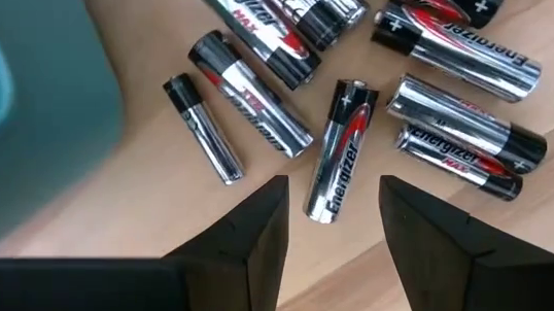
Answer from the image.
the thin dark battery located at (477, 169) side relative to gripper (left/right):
Right.
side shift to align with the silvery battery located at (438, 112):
32 mm right.
